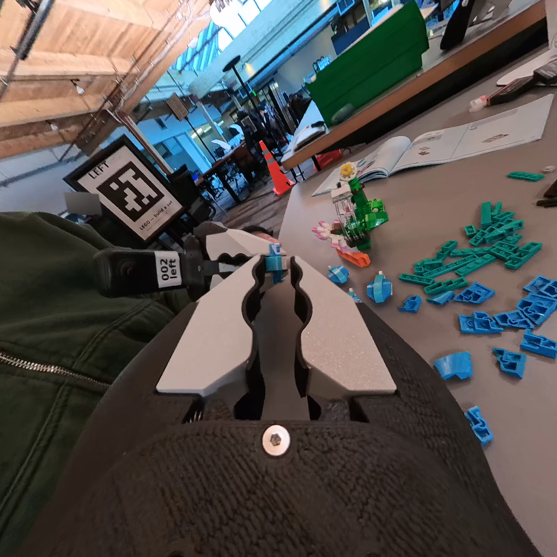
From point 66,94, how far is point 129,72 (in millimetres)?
1307

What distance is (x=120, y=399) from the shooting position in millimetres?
62

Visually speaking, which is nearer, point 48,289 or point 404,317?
point 404,317

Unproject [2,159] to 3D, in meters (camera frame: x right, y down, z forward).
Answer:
(-5.493, -2.356, 4.645)

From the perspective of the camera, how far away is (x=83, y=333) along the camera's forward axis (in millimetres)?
227

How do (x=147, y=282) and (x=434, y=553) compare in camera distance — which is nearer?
(x=434, y=553)

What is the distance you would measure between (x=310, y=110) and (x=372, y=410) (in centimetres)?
198.9

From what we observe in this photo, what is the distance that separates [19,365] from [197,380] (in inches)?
8.70

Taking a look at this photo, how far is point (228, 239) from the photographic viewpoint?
0.20 metres

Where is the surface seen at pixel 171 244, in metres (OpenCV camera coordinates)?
(-1.239, -0.387, 2.702)

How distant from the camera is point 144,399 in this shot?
0.203 ft

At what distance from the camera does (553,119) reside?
305 millimetres

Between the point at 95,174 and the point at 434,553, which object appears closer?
the point at 434,553

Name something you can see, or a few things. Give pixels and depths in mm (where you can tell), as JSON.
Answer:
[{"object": "open instruction booklet", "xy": [422, 150], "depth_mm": 422}, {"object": "partly built green plant model", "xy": [358, 217]}, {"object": "green-jacketed person", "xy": [60, 301], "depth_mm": 252}, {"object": "grey table", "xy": [422, 229], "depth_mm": 294}]

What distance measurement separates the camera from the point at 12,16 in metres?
2.80

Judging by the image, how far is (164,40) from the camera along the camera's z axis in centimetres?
464.0

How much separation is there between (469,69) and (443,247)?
1.978ft

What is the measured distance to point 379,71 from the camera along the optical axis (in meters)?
0.61
